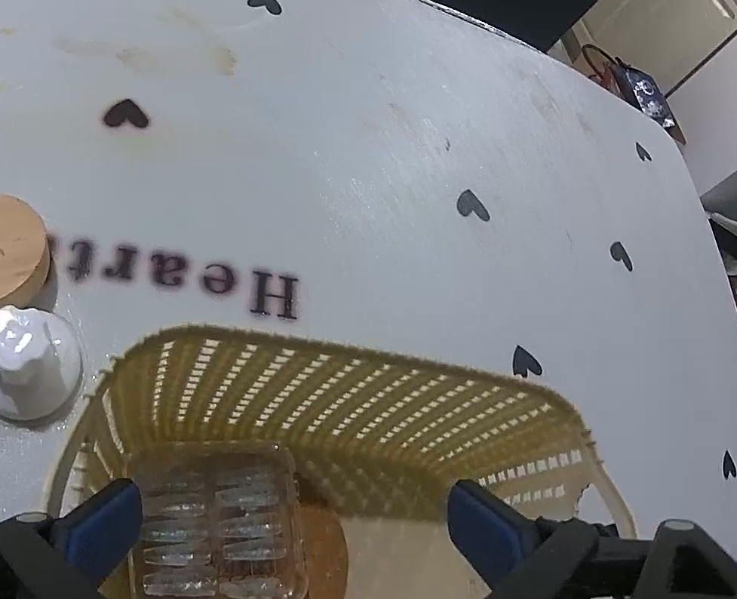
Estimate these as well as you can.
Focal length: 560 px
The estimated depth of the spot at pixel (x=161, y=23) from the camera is 0.347 m.
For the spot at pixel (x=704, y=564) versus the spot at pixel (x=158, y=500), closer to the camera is the spot at pixel (x=704, y=564).
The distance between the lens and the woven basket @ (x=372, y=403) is 0.212 m.
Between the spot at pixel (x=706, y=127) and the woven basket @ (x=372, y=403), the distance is 1.870 m.
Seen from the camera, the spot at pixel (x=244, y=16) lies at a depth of 0.382 m.
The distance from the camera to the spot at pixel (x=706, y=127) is 1.563 m.
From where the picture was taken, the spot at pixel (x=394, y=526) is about 0.257 m away.
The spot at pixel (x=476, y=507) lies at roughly 0.123 m from the camera.
